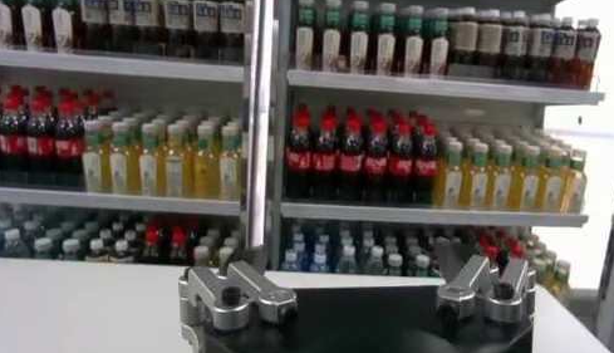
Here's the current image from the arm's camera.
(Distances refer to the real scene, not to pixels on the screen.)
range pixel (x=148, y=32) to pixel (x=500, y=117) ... 1.17 m
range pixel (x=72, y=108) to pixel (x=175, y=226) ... 0.42 m
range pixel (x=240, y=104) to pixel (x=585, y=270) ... 1.61 m
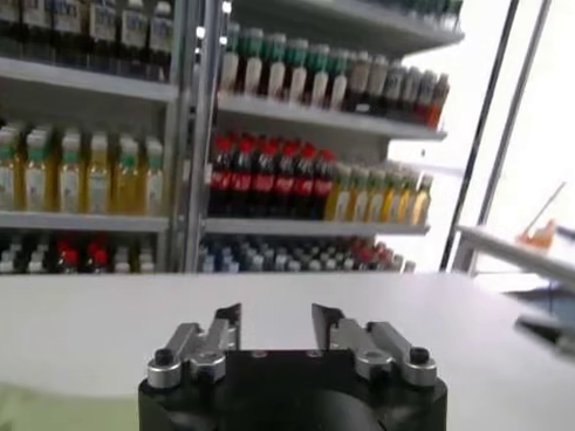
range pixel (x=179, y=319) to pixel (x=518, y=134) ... 2.55 m
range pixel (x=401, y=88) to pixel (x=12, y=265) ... 1.31 m
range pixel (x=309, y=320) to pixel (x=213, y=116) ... 0.62 m
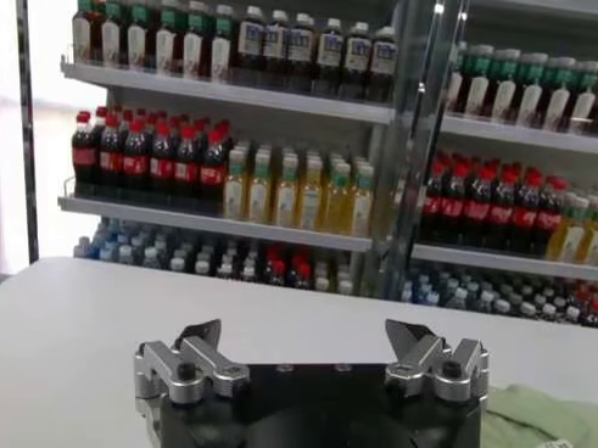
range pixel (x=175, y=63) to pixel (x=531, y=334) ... 1.00 m
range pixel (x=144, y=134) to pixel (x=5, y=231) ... 1.25 m
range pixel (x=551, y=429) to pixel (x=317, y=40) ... 0.98 m
